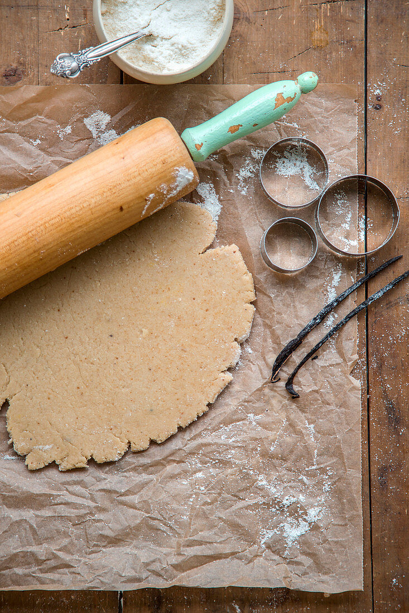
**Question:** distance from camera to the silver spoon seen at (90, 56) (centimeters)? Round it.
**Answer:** About 35 centimeters

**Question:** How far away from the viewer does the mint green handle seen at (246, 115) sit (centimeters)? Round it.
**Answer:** About 37 centimeters

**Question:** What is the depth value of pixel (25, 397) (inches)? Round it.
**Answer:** About 15 inches

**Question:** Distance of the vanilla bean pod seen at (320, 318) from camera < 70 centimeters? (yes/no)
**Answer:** Yes

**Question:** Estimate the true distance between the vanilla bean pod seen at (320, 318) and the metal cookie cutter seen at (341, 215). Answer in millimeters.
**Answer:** About 87 millimeters

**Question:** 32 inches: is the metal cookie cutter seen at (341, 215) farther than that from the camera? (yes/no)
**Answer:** No

